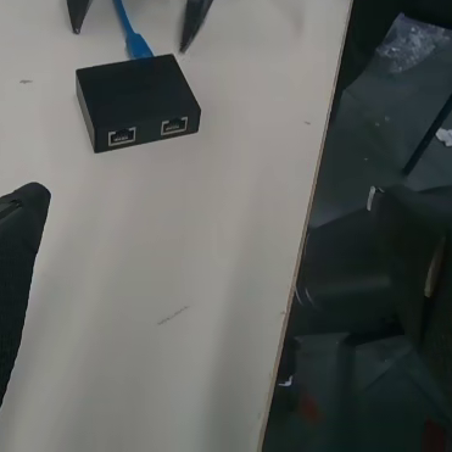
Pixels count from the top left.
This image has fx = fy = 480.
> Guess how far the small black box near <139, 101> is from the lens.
234 mm
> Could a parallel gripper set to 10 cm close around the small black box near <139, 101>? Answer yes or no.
Yes
